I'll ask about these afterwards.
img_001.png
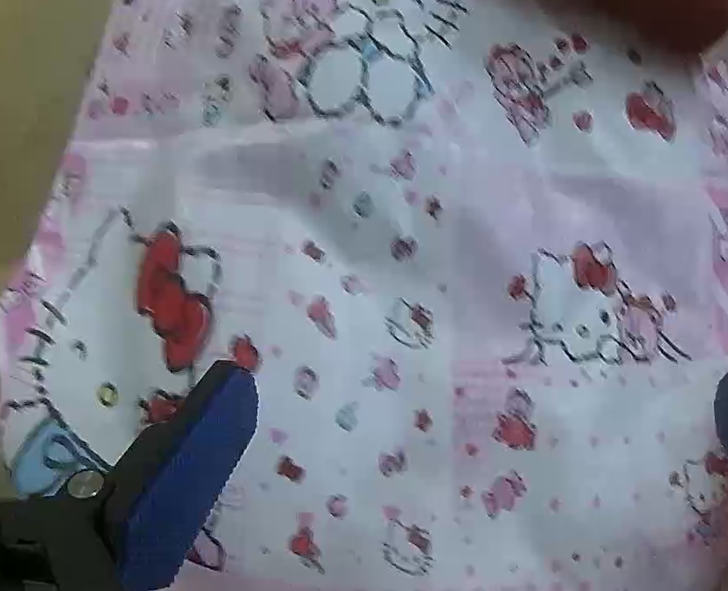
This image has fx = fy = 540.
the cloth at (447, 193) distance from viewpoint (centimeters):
21.1
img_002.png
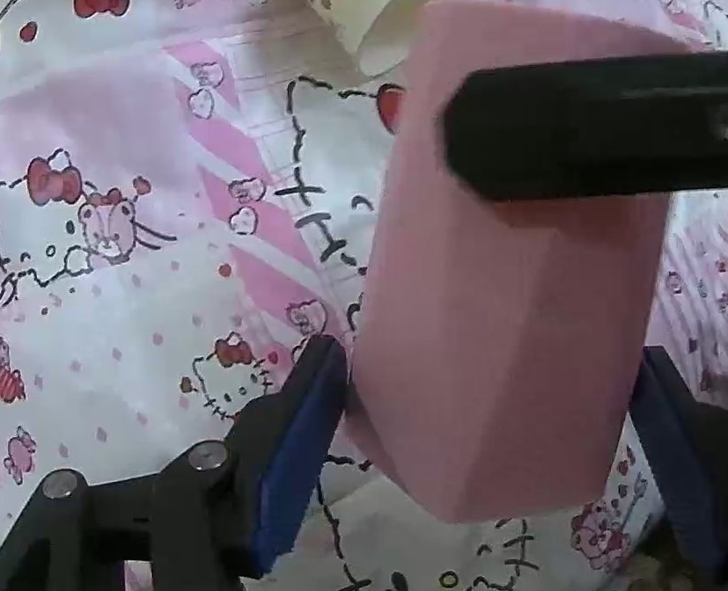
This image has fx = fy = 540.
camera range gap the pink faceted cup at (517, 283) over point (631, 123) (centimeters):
3.1
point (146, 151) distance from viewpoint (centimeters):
19.7
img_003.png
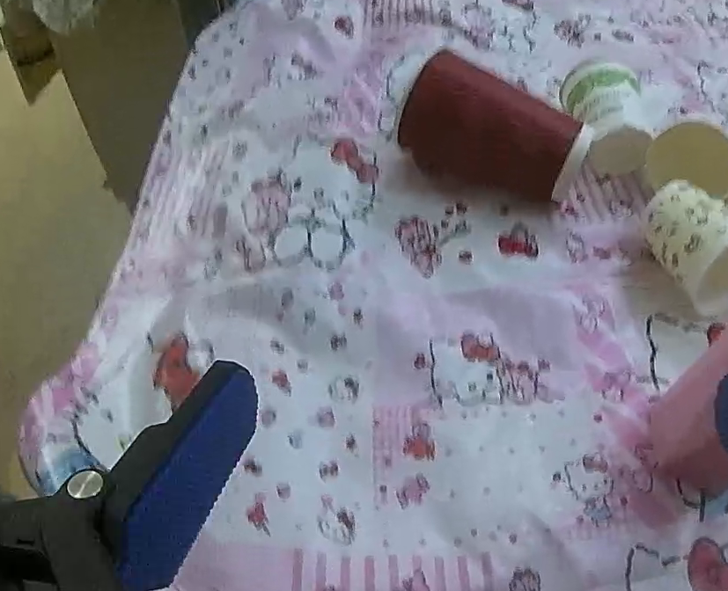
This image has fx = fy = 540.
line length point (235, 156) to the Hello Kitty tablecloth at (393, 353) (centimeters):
22.0
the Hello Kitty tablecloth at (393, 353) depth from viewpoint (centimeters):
30.2
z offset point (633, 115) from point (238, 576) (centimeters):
14.4
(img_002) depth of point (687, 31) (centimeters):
29.7
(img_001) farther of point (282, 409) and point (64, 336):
point (64, 336)
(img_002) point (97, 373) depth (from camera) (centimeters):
16.5
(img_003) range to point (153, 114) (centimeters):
85.9
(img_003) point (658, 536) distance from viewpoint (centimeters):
20.8
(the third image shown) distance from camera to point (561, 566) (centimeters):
20.5
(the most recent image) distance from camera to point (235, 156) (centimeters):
41.9
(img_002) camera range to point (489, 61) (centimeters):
7.8
